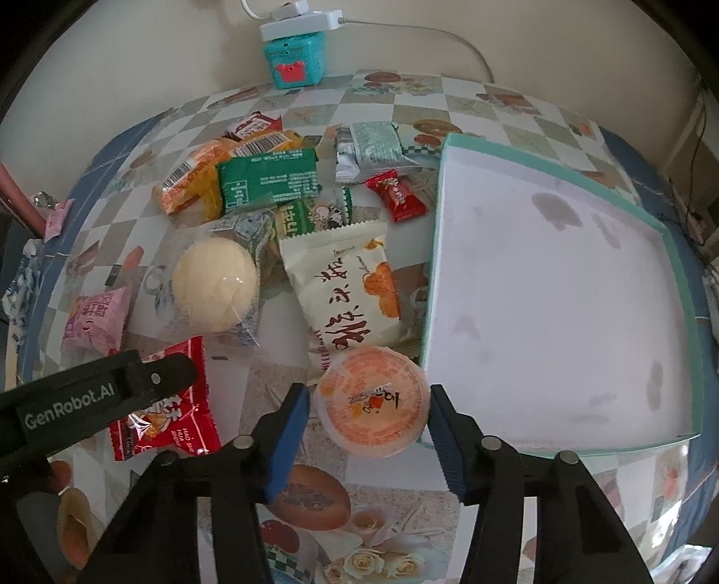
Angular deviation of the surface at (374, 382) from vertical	86°
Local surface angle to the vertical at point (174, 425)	67°
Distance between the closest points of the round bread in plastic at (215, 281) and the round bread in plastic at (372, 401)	6 centimetres
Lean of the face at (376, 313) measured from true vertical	84°
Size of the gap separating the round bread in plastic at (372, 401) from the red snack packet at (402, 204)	10 centimetres
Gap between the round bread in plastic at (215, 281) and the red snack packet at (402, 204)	10 centimetres
